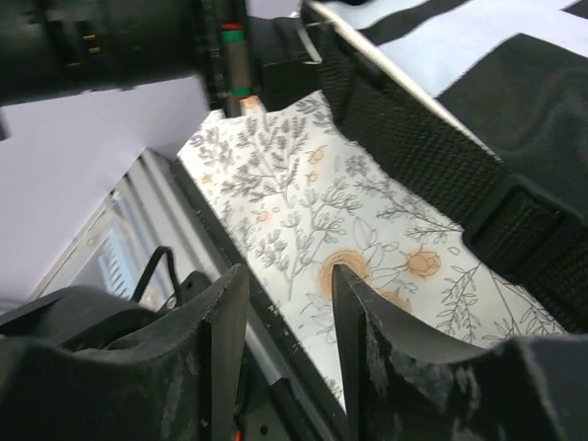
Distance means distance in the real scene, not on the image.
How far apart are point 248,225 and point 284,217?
3.9cm

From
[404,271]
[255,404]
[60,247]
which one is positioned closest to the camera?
[404,271]

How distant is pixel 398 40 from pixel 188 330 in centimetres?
11.0

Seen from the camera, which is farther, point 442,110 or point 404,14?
point 404,14

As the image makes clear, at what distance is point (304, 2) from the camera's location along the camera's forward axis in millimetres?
158

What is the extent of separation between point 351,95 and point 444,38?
0.033m

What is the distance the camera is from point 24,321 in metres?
0.202

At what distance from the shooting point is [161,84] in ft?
1.459

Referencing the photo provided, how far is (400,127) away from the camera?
113 millimetres

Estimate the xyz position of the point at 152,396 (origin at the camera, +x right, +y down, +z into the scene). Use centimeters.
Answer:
(-2.0, 2.5, 5.5)

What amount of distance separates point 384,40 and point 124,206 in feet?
1.347

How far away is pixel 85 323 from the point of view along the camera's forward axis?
0.187 m

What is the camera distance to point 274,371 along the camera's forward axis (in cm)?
27.5

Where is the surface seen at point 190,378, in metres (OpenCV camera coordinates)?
(-0.020, 0.030, 0.073)

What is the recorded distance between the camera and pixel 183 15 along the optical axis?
0.161 metres

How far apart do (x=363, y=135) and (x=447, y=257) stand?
143mm

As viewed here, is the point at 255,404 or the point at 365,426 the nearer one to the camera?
the point at 365,426

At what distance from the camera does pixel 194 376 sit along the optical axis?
7.7cm

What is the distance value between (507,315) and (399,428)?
0.177 m

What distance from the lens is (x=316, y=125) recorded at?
1.102 feet

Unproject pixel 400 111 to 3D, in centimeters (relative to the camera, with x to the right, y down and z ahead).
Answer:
(3.1, -3.1, 11.2)

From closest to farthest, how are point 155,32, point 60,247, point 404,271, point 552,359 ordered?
point 552,359 → point 155,32 → point 404,271 → point 60,247

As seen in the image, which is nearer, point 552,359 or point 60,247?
point 552,359
